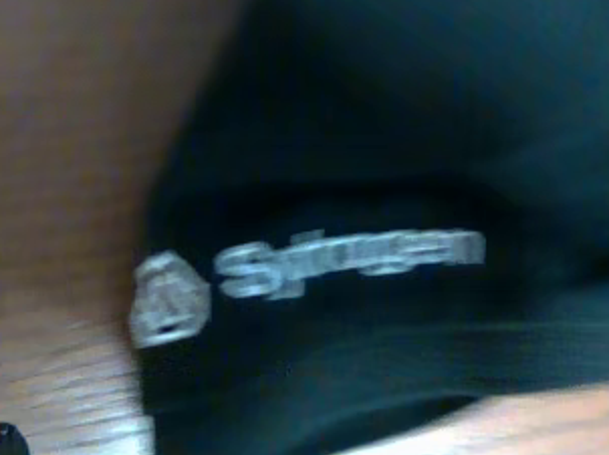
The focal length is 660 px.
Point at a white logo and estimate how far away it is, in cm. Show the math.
Position in the image: (170, 307)
Edge pixels: (169, 252), (169, 341)
Apparent span = 341 − 252 = 89 px
Actual span ≈ 1.6 cm
Depth = focal length × actual span ÷ apparent span = 660 × 1.6 ÷ 89 = 11.9 cm
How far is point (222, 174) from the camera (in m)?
0.13
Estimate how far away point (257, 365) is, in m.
0.12
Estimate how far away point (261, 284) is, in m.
0.12
